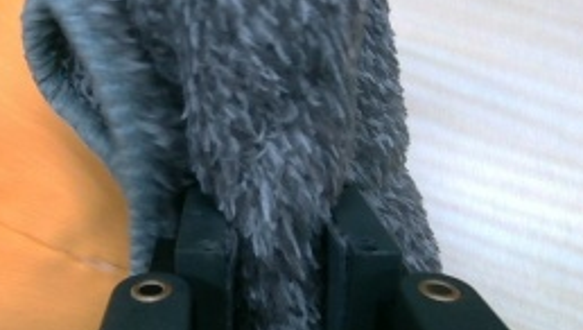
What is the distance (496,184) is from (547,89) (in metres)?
0.05

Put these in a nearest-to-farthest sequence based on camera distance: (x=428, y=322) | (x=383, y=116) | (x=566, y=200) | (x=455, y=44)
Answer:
(x=428, y=322)
(x=383, y=116)
(x=566, y=200)
(x=455, y=44)

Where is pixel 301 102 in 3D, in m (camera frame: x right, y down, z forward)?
(0.001, -0.010, 0.080)

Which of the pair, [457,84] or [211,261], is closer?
[211,261]

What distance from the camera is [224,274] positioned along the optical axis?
7.1 cm

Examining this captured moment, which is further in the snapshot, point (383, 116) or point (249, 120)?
point (383, 116)

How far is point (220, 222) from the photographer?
78mm

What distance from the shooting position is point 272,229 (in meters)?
0.08

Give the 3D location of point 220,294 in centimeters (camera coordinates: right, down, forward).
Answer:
(-1.1, 1.9, 7.1)

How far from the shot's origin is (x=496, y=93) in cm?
21.6

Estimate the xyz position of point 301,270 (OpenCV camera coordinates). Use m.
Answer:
(0.001, 0.017, 0.080)

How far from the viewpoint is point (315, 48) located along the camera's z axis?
0.259ft

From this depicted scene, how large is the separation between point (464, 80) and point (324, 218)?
6.18 inches

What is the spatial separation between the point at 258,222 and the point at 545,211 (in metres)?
0.15

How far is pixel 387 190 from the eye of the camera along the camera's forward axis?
0.345 feet

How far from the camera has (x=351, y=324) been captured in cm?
7.5

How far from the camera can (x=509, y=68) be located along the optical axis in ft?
0.73

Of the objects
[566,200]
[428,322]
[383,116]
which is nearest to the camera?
[428,322]

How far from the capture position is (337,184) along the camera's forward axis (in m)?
0.09

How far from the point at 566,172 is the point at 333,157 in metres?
0.16

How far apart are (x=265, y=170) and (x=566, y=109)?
7.10 inches

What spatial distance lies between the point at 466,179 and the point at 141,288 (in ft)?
0.52

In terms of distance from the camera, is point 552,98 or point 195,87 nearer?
point 195,87
